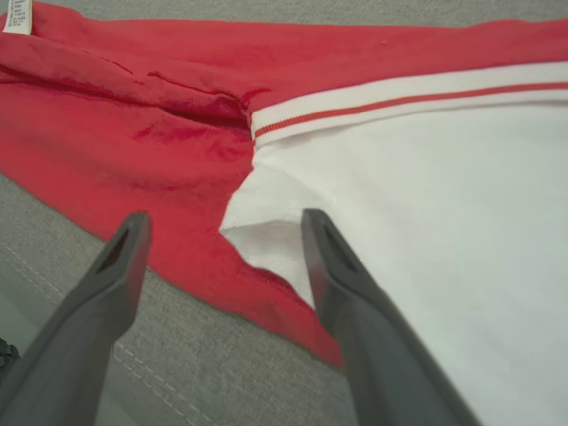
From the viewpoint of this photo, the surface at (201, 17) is 24.0 cm away.
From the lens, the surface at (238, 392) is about 14.1 cm away.
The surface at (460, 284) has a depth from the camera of 13.0 cm.
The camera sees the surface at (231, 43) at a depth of 20.5 cm.
